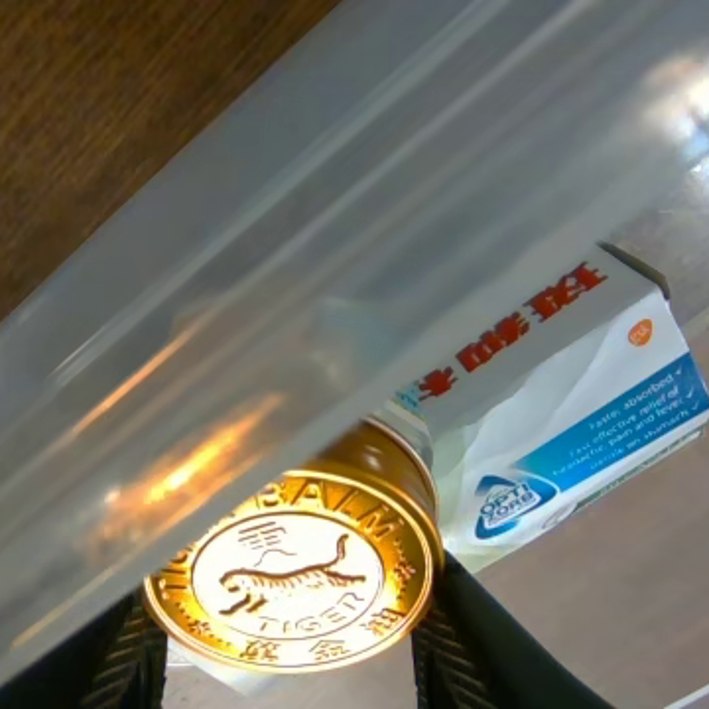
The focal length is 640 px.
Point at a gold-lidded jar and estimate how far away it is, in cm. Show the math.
Location: (296, 591)
Edges: (205, 657), (433, 489)
Size in pixels = √((433 - 205)² + (657 - 489)²) = 283 px
True size ≈ 3.9 cm
Distance = focal length × true size / size in pixels = 640 × 3.9 / 283 = 8.8 cm
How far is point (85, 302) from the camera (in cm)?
13.2
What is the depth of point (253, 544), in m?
0.081
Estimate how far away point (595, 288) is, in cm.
12.0
